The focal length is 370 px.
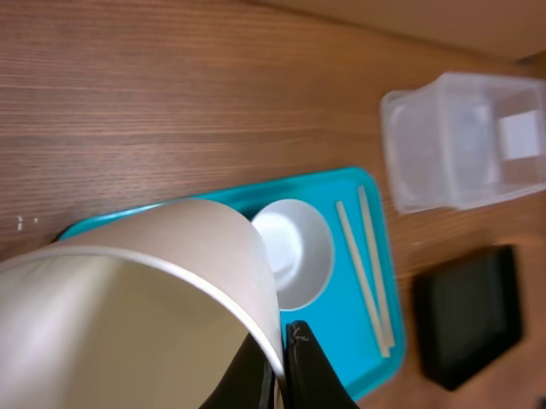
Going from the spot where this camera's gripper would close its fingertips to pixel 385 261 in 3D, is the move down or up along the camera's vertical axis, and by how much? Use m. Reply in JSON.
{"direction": "down", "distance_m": 0.049}

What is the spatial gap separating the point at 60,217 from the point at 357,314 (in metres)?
0.383

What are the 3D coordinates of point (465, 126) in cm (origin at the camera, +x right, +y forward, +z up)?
(34.6, 65.2, 14.0)

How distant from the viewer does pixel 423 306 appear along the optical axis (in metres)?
0.559

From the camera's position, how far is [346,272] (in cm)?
50.4

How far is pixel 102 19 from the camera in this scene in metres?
0.360

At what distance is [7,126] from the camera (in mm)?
317

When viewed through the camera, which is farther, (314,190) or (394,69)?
(394,69)

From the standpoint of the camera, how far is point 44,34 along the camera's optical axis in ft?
1.098

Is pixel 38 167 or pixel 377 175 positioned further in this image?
pixel 377 175

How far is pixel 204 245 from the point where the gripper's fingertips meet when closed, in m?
0.031

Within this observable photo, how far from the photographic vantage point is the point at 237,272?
0.287ft

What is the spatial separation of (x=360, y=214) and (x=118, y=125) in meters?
0.329

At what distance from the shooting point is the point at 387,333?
0.536m

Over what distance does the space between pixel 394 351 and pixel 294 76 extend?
41.6cm

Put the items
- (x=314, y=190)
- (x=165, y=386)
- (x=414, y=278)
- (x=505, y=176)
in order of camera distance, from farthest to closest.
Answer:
1. (x=505, y=176)
2. (x=414, y=278)
3. (x=314, y=190)
4. (x=165, y=386)

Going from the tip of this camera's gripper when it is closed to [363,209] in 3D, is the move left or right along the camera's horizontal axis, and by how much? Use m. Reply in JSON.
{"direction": "right", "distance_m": 0.128}

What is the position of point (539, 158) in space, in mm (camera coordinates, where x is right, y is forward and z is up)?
(478, 645, 83)

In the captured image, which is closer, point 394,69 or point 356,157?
point 356,157

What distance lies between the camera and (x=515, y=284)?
68.3 centimetres

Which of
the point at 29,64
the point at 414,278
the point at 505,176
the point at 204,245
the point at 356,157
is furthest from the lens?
the point at 505,176

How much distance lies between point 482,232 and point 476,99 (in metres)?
0.250

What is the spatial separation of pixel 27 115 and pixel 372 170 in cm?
42.5

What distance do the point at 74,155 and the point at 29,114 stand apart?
0.049 meters

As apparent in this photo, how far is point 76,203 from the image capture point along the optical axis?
34.1 cm

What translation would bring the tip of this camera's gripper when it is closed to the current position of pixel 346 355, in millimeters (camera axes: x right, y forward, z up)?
(99, 402, -170)

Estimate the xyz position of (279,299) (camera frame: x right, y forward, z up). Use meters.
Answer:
(0.007, 0.411, -0.106)
